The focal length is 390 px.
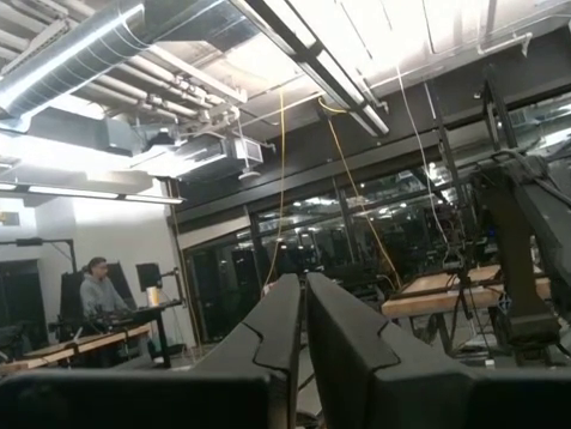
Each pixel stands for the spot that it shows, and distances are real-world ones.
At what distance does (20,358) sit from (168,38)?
106.62 inches

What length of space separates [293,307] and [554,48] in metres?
4.708

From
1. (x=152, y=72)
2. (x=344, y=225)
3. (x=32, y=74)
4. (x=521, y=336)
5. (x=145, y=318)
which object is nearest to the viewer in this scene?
(x=521, y=336)

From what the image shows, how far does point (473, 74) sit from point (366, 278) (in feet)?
7.728

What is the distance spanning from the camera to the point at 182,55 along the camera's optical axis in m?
3.161

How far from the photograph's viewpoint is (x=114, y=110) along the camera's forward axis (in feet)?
11.955

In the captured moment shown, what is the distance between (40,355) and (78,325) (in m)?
0.646

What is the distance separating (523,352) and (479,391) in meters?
0.771

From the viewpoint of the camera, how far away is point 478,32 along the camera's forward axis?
3.552 metres

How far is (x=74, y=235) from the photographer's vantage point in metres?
4.405

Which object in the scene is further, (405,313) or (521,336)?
(405,313)

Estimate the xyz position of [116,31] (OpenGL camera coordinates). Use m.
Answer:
(-0.995, 1.073, -2.233)

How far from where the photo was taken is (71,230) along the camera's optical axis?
4.405m

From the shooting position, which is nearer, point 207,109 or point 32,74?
point 32,74

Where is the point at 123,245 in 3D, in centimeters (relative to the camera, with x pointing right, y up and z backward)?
(-205.4, -38.8, -481.9)

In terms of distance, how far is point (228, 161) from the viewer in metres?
4.721

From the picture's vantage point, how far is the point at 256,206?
5038mm

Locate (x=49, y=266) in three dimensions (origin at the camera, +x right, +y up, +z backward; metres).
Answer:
(-2.574, -0.568, -4.088)

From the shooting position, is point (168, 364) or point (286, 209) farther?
point (286, 209)

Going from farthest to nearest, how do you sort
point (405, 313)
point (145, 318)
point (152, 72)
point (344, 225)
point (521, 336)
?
point (344, 225) → point (145, 318) → point (152, 72) → point (405, 313) → point (521, 336)

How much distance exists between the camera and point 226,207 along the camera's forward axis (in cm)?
519.0

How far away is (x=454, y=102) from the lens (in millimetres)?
4080

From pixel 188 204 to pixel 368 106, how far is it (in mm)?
2979
